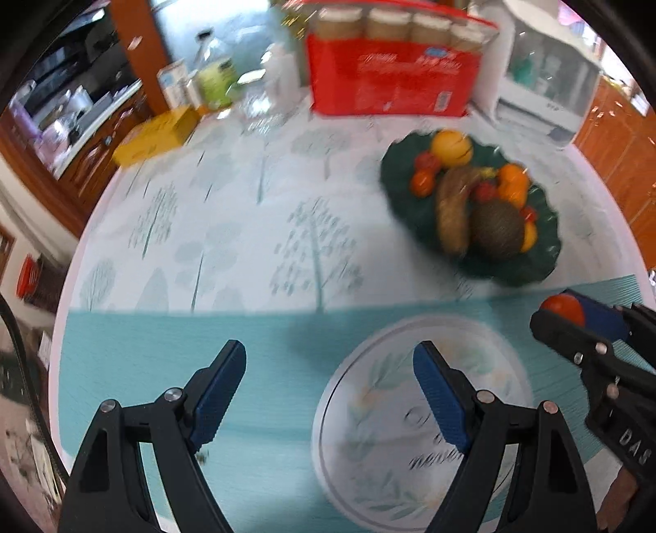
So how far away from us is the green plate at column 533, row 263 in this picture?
20.4 cm
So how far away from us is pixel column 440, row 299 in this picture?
21.4 cm
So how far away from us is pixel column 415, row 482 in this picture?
14.5 cm
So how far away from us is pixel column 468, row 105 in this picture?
38.2 cm
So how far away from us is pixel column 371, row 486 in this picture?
14.9 cm
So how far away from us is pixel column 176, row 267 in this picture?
25.0 cm
